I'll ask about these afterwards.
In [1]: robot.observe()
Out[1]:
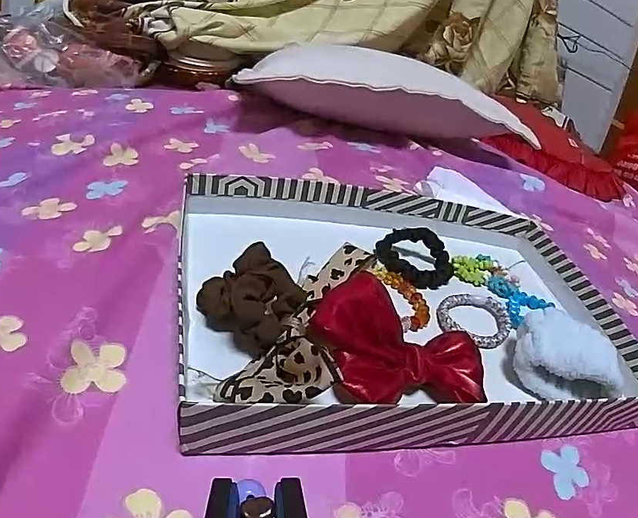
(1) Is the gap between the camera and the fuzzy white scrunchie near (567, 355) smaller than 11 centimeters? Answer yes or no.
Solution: No
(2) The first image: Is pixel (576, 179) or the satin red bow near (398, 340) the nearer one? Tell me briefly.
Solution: Looks like the satin red bow near (398, 340).
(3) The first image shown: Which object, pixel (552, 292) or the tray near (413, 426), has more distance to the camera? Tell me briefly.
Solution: That would be pixel (552, 292).
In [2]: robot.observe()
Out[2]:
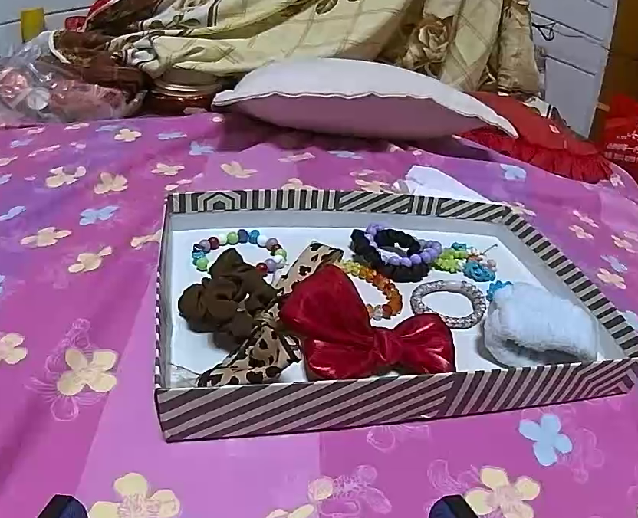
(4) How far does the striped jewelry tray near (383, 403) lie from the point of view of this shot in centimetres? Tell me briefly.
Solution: The striped jewelry tray near (383, 403) sits about 22.3 centimeters away.
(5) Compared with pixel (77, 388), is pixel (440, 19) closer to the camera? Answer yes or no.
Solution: No
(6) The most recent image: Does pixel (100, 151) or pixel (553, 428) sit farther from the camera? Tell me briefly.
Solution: Pixel (100, 151) is farther.
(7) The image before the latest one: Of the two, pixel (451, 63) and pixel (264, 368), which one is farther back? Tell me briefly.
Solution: My answer is pixel (451, 63).
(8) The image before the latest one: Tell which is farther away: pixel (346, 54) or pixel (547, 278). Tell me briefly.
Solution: Pixel (346, 54) sits farther back.
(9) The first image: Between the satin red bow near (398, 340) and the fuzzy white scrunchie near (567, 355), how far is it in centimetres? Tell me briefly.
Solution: Roughly 11.0 centimeters in a straight line.
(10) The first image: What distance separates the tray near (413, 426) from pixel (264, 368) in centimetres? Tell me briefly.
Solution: Roughly 7.6 centimeters.
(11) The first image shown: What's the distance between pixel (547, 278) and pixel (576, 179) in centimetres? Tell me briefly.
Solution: I get 43.8 centimeters.
